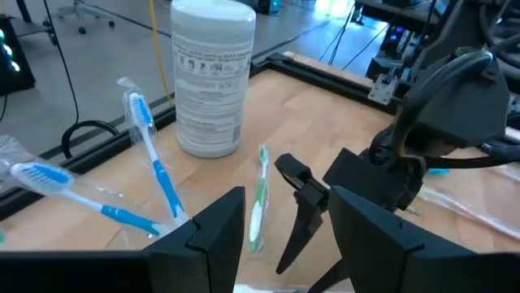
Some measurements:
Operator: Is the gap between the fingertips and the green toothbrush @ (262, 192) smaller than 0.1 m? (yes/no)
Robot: no
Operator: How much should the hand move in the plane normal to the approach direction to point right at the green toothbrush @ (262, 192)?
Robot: 0.010 m to the left, then 0.129 m down
